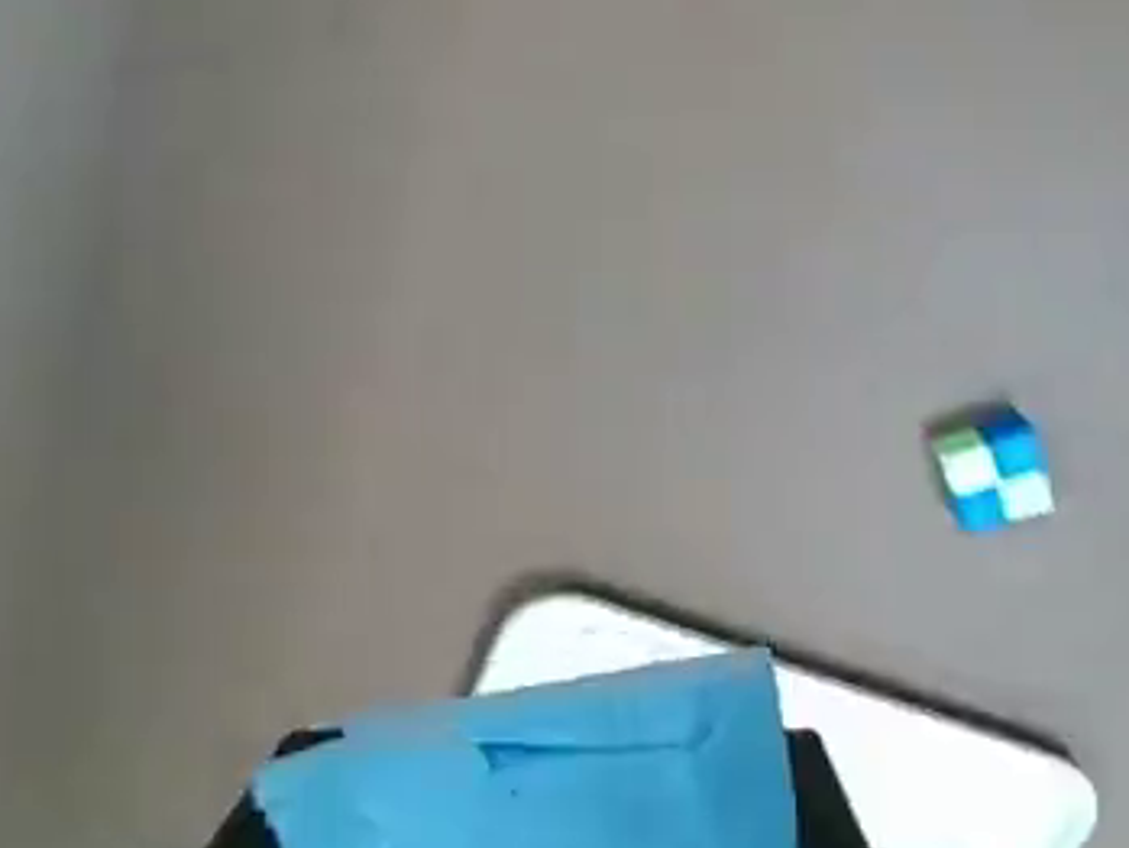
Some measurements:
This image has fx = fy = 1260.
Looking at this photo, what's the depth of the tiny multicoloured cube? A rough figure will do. about 54 centimeters
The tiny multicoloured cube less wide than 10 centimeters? yes
